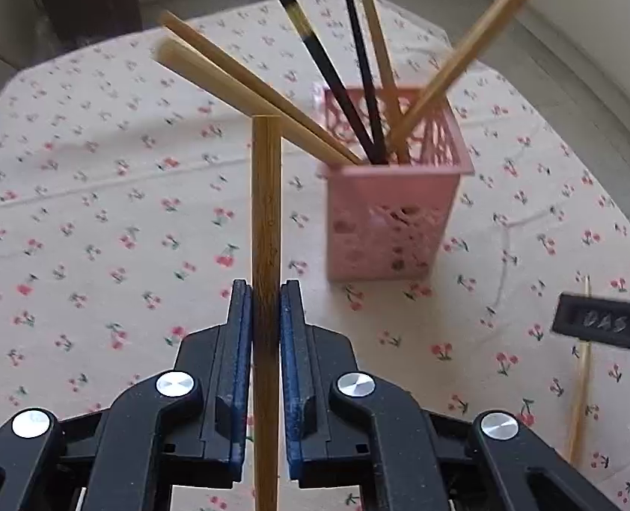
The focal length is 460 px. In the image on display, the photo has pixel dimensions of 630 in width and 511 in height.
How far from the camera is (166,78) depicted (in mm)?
417

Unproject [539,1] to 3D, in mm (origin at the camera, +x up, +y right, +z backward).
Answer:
(555, 538, -853)

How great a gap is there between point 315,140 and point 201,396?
0.138m

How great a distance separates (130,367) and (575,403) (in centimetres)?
27.3

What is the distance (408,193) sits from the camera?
22.7cm

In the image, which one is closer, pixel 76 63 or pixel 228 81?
pixel 228 81

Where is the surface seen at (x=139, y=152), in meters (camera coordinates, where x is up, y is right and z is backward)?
(0.085, -0.148, -0.364)

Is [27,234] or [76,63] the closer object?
[27,234]

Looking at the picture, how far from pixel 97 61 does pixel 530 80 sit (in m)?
0.839

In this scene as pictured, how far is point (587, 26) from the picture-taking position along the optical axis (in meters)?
0.742

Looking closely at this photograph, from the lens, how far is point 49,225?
12.66 inches

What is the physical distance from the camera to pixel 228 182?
1.138ft

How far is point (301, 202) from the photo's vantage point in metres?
0.336

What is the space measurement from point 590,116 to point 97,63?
0.892m

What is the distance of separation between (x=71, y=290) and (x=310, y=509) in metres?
0.212

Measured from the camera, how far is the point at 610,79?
2.438 feet

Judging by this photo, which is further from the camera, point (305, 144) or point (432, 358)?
point (432, 358)

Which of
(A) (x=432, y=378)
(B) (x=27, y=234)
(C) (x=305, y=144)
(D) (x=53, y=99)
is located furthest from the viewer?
(D) (x=53, y=99)

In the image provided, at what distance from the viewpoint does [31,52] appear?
0.844 meters

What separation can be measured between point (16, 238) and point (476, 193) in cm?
36.4

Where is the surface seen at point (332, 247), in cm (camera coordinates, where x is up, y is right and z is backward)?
(0.4, 1.0, -26.7)

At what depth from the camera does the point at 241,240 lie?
31.6 cm

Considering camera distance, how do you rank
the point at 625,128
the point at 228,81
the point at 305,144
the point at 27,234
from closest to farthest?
the point at 228,81, the point at 305,144, the point at 27,234, the point at 625,128
